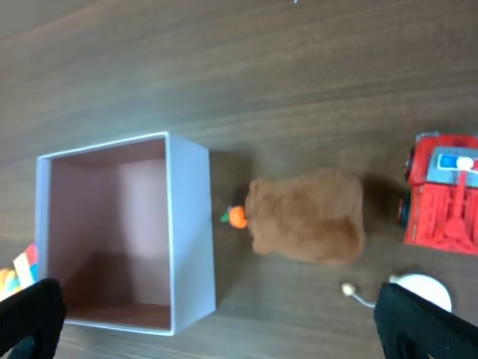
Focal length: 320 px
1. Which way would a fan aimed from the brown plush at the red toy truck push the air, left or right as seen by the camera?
right
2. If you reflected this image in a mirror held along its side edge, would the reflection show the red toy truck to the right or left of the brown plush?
left
